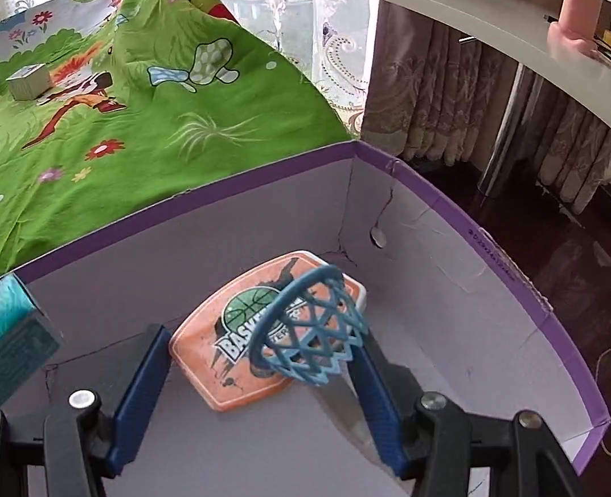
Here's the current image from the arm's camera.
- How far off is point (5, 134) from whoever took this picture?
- 0.283 m
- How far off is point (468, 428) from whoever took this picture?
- 0.067 m
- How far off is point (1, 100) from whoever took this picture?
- 0.362 m
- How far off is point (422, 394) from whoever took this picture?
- 0.083 m
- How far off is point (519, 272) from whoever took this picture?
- 0.168 m
